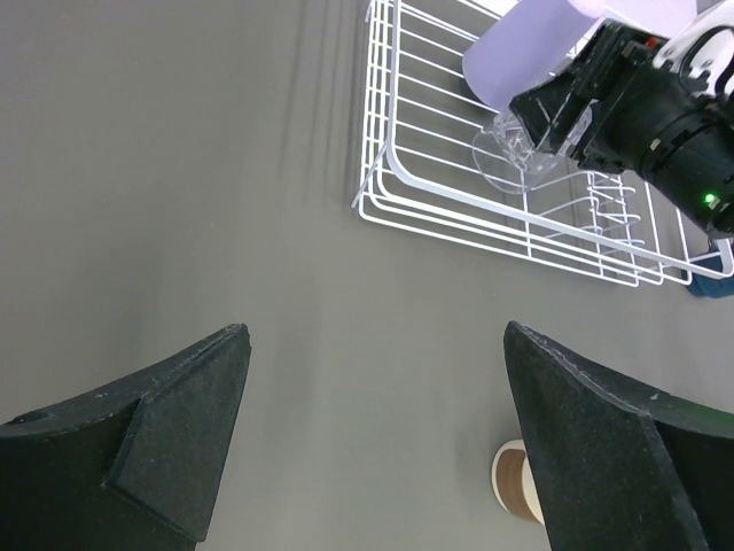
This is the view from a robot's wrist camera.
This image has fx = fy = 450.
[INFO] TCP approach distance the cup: 2.4 centimeters
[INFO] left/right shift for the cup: right: 11.6 centimeters
